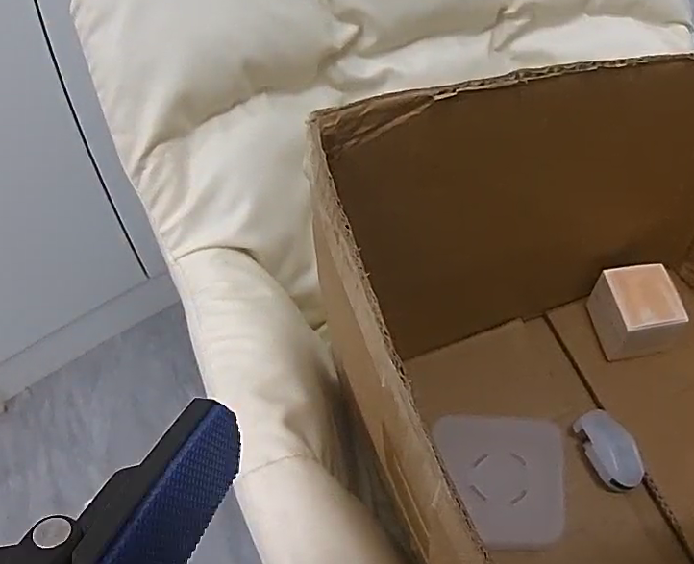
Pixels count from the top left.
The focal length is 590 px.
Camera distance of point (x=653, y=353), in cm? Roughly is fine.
I'd estimate 38 centimeters.
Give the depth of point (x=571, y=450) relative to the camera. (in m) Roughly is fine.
0.34 meters from the camera.
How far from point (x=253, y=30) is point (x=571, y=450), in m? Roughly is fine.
approx 0.34 meters
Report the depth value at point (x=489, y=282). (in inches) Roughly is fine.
The camera is 14 inches from point (x=489, y=282).
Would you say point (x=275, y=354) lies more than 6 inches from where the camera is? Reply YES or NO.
YES
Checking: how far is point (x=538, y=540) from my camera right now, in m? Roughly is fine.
The depth is 0.30 meters.
